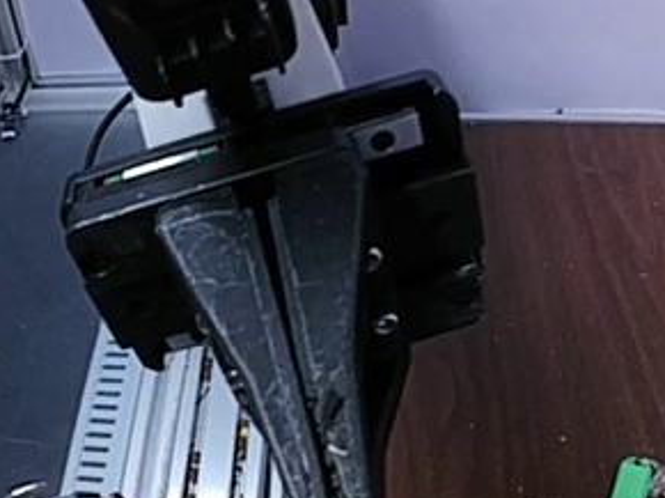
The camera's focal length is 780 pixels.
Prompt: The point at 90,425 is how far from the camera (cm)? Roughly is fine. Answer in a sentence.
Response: The estimated depth of the point at 90,425 from the camera is 50cm.

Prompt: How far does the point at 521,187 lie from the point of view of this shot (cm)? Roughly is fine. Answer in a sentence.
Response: The estimated depth of the point at 521,187 from the camera is 66cm.

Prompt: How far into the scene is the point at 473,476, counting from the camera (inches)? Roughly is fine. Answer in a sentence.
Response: Seen from the camera, the point at 473,476 lies at a depth of 19in.

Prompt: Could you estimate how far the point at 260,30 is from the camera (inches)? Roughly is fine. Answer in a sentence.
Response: The point at 260,30 lies at roughly 6in from the camera.

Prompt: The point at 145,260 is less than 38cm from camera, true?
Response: Yep.

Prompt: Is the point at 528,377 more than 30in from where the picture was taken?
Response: Nope.

